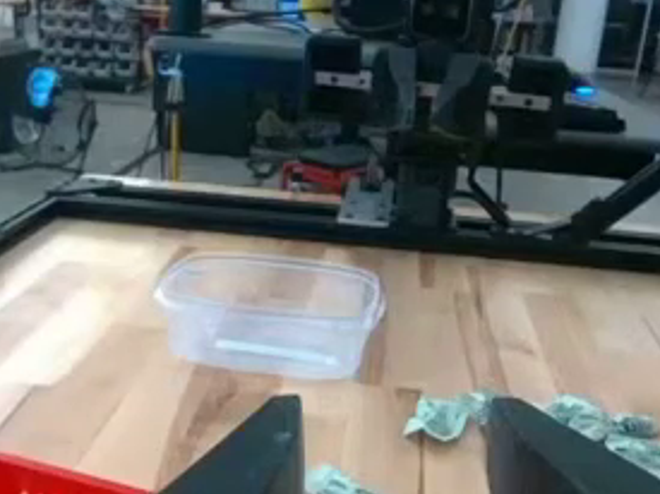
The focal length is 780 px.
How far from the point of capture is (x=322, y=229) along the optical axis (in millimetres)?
729

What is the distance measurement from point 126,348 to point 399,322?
0.649ft

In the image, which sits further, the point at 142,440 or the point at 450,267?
the point at 450,267

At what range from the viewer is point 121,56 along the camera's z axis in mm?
3843

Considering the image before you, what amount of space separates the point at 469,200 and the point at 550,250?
12.3 centimetres

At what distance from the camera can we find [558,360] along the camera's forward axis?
512 millimetres

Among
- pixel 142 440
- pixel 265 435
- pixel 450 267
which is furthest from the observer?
pixel 450 267

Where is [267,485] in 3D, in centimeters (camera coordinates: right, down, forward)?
(-0.6, 2.4, 7.6)

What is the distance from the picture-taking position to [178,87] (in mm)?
1218

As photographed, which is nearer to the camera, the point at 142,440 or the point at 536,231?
the point at 142,440

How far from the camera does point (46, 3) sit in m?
3.782

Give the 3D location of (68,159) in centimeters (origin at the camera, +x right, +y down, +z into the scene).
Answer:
(-114.1, -37.9, 340.9)

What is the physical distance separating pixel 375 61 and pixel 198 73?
2.346 ft

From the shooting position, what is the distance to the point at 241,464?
0.081m

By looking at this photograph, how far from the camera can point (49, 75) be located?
3.492 m

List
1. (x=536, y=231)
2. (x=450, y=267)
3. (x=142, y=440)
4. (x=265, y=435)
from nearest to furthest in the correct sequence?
(x=265, y=435)
(x=142, y=440)
(x=450, y=267)
(x=536, y=231)

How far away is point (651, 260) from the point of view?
71.5 centimetres

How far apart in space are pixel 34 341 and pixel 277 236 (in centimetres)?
32.0

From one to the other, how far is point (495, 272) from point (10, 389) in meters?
0.405

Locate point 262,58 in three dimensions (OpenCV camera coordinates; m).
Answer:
(-0.099, -0.274, 1.157)

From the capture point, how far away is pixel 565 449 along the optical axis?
0.086m

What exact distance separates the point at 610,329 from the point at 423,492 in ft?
0.907

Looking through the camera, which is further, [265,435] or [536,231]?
[536,231]
